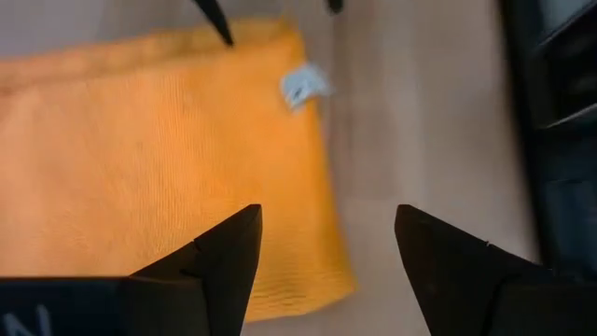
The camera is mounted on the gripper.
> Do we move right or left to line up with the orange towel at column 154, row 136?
left
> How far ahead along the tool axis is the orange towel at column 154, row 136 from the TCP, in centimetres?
6.4 cm
